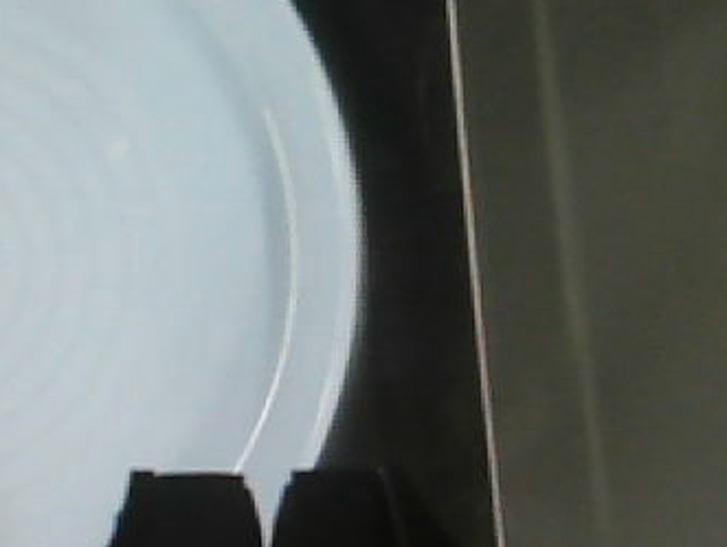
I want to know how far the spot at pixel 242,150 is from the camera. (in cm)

22.4 cm

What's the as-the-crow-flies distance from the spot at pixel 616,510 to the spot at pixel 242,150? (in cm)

82.3 cm

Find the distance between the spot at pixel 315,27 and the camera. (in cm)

22.6 cm

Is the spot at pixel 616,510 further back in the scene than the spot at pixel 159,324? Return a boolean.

True

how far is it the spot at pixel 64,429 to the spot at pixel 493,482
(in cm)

8.9 cm

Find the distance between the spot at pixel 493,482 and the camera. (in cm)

22.5 cm

